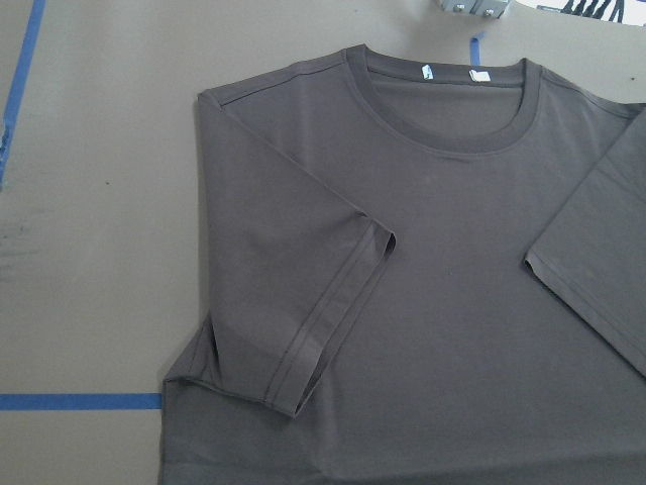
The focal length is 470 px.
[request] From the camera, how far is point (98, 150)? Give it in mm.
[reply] 362 mm
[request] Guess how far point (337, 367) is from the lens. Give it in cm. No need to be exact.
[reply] 34 cm
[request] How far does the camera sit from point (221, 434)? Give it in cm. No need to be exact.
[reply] 31 cm
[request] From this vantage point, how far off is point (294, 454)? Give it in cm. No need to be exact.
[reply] 31 cm
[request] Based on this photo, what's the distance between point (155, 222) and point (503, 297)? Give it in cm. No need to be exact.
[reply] 28 cm
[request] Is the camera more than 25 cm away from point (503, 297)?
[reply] Yes
